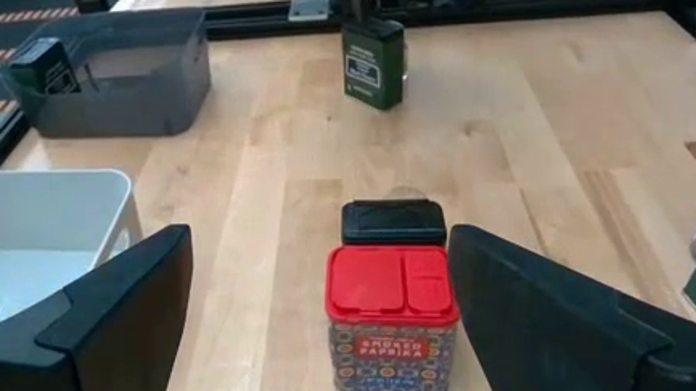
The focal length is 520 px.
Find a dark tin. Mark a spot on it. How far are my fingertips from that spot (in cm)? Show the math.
Where the fingertips would meet: pixel (319, 255), depth ≈ 11.0 cm
Dark tin: pixel (391, 219), depth ≈ 29.2 cm
Forward = object depth − fingertip depth = 29.2 − 11.0 = 18.2 cm
Right of the fingertips ≈ 5.7 cm
Down from the fingertips ≈ 1.2 cm
Total distance = √(forward² + right² + down²) = √(18.2² + 5.7² + 1.2²) = 19.1 cm
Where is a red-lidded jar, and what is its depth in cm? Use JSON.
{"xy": [391, 321], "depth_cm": 24.7}
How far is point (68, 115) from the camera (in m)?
0.53
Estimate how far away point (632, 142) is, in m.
0.44
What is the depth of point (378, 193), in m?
0.43
